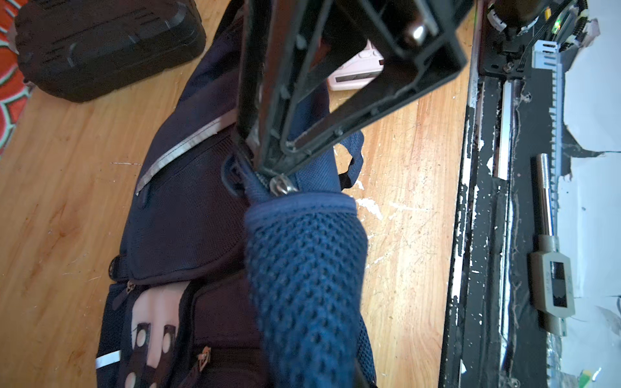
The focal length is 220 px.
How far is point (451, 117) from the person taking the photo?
12.79 inches

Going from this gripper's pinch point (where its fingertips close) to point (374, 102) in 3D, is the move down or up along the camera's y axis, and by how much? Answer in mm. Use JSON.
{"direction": "up", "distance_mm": 79}

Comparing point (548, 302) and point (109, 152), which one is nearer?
point (548, 302)

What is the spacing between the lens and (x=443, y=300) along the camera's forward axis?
0.921 feet

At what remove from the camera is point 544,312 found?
10.51 inches

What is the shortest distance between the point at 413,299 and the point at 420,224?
0.303 feet

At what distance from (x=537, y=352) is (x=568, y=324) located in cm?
5.2

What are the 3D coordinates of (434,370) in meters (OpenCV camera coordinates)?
(0.147, 0.211, 0.268)

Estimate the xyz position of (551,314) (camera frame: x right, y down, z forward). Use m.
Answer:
(0.282, 0.142, 0.259)

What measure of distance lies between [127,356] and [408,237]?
34.6 cm

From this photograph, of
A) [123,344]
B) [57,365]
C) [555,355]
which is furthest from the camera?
[57,365]

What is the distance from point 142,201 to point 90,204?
15.5 centimetres

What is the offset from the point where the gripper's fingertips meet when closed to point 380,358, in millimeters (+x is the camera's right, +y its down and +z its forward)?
(82, 151, 179)

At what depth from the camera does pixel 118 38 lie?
303 millimetres

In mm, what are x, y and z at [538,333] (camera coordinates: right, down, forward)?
(274, 169, 267)

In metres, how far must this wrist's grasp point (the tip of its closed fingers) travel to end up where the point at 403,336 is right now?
0.249

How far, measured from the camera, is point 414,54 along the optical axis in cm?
6.8

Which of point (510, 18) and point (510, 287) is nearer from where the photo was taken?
point (510, 287)

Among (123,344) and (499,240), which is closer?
(123,344)

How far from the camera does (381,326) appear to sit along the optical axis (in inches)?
11.01

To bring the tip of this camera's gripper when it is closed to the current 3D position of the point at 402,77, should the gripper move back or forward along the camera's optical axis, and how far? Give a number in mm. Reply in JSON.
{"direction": "back", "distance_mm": 18}

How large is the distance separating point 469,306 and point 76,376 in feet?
1.712

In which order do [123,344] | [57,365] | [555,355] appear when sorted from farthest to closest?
[57,365], [555,355], [123,344]

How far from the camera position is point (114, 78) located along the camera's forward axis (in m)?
0.339

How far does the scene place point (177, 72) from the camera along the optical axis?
36.4 centimetres

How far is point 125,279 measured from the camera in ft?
0.884

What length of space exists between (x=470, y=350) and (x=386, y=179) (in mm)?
225
